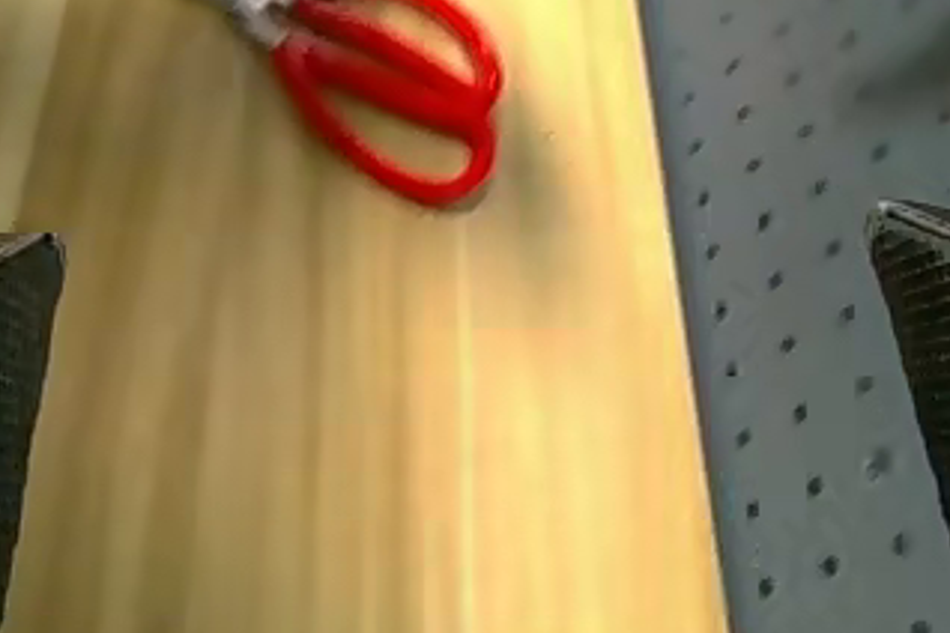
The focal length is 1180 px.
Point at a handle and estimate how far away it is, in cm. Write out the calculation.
Location: (339, 52)
Endpoints: (293, 1), (494, 152)
Size in pixels = √((494 − 293)² + (152 − 1)²) = 251 px
Actual size ≈ 8.4 cm
Distance from the camera = focal length × actual size ÷ size in pixels = 1180 × 8.4 ÷ 251 = 39.5 cm
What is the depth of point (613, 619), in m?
0.334
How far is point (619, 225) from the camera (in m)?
0.427
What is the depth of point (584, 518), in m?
0.349
